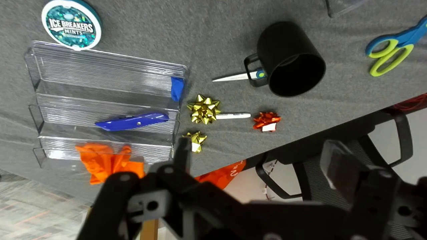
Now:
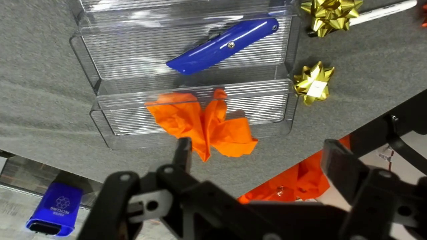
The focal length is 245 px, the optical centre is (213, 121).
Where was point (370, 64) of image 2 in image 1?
[229, 136]
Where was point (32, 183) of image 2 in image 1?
out of view
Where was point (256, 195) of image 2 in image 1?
hidden
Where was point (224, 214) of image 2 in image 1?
on the gripper
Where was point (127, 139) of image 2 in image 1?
[54, 161]
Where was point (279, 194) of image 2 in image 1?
hidden
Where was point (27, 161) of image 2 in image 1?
out of view
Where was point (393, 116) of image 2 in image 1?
hidden
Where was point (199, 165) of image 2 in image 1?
hidden
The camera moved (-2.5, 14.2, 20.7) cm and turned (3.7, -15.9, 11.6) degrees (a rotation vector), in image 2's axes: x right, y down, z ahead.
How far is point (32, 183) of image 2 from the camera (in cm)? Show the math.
In image 1: out of view, so can't triangulate
Estimated depth ≈ 166.3 cm
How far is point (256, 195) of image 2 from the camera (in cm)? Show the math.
In image 1: hidden, so can't triangulate
Estimated depth ≈ 139.1 cm
